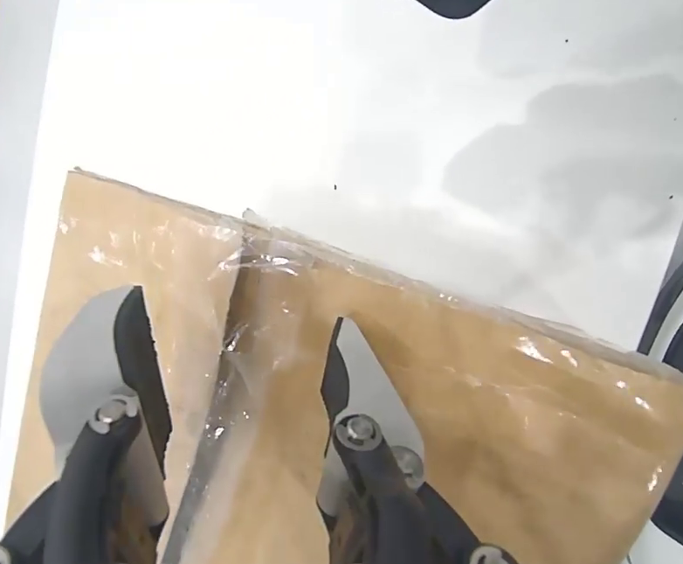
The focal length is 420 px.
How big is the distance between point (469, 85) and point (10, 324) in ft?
6.198

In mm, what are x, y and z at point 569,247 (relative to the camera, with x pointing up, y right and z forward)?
(18, 125, 265)

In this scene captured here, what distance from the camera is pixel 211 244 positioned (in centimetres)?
14.5

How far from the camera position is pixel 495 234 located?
277 millimetres

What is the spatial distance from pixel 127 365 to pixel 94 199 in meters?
0.124

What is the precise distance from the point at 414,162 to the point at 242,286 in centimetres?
19.2

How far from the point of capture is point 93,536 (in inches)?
2.20

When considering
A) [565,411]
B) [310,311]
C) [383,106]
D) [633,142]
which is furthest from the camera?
[383,106]

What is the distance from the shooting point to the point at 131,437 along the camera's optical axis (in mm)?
74

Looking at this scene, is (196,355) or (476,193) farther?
(476,193)

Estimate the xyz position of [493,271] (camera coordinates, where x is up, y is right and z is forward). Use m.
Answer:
(0.005, 0.089, 0.276)

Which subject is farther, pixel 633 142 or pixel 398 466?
pixel 633 142

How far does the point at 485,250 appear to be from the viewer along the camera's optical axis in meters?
0.278

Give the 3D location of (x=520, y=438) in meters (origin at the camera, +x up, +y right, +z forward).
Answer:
(-0.039, 0.045, 0.112)

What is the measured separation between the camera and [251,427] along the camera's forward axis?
153mm

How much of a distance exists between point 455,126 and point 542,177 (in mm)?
60

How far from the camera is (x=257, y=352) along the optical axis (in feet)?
0.466

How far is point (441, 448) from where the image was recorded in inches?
4.69

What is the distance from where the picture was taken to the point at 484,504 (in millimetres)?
115

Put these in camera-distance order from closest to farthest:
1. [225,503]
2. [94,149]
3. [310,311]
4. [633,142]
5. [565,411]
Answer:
[565,411] → [310,311] → [225,503] → [633,142] → [94,149]

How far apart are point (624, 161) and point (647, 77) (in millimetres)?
45

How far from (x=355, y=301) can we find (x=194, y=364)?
6.7cm

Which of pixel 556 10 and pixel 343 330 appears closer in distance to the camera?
pixel 343 330
